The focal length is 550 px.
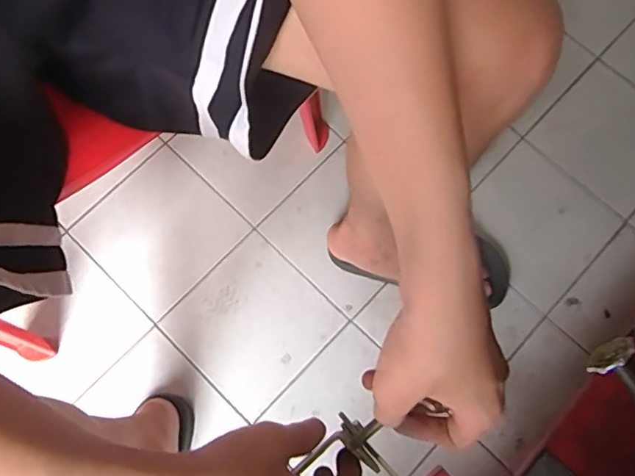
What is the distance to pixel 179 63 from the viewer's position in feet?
1.344

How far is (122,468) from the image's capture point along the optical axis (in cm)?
23.4

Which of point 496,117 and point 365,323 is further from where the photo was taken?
point 365,323

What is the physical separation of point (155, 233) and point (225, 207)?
11.4 centimetres

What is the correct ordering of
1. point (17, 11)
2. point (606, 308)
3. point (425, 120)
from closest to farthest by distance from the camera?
point (425, 120), point (17, 11), point (606, 308)

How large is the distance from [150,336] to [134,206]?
20.4cm

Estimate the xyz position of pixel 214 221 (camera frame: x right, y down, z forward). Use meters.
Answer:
(-0.156, -0.025, 0.831)

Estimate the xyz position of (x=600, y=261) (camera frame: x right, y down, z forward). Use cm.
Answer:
(41.6, 3.5, 80.3)

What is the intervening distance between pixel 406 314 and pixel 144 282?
61.3 centimetres

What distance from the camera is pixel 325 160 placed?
858 mm

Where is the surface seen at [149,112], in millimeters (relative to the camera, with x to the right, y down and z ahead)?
(-139, -104, 454)

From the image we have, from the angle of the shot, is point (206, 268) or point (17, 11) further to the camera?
point (206, 268)

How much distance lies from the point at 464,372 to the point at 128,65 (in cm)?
32.5

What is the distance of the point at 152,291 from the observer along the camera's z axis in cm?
80.4

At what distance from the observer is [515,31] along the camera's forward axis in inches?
11.94

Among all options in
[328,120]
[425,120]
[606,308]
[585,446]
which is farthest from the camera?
[328,120]

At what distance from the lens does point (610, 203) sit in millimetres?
815

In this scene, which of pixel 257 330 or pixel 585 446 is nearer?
pixel 585 446

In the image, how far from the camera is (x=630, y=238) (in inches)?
31.67

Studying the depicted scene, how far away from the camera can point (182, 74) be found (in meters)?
0.419

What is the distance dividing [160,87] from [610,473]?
58.2 centimetres

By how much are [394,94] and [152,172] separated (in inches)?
26.14

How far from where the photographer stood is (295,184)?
851 millimetres
